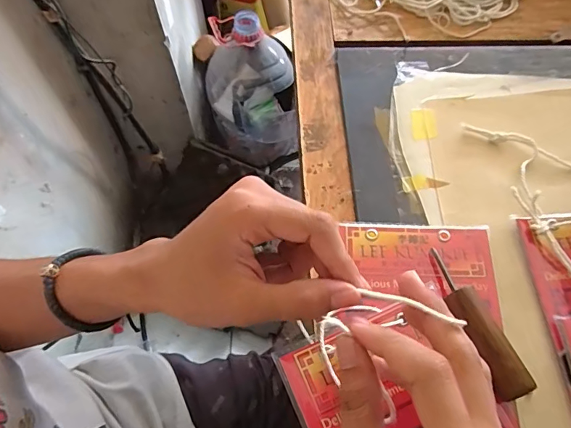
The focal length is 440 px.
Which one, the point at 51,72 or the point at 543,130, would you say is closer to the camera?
the point at 543,130

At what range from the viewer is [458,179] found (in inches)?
12.74

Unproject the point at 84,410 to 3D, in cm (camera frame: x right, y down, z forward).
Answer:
(-17.6, 17.3, 40.1)

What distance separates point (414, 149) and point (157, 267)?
206mm

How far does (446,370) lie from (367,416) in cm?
4.1

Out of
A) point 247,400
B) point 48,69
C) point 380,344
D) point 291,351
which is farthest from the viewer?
point 48,69

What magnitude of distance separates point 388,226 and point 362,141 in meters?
0.077

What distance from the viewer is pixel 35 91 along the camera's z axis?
0.808 m

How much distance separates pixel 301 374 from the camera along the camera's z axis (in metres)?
0.258

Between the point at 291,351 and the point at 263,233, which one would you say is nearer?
the point at 263,233

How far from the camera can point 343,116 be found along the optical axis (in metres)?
0.355

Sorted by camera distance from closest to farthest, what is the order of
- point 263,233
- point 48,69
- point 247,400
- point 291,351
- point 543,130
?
point 263,233 → point 291,351 → point 543,130 → point 247,400 → point 48,69

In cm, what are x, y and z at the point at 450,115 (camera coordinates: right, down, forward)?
(13.5, -8.0, 35.3)

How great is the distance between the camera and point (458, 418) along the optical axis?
0.556 feet

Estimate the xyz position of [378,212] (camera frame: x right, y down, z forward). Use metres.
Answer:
(0.066, -0.001, 0.313)

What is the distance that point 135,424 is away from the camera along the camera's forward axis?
0.424 meters

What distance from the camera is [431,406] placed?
0.175 metres

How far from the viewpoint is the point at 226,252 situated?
0.224 metres

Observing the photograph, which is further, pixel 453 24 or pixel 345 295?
pixel 453 24

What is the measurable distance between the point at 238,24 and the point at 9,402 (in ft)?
3.081

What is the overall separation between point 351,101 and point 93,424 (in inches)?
13.83

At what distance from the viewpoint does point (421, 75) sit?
1.222 feet

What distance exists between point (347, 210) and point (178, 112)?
2.909 ft
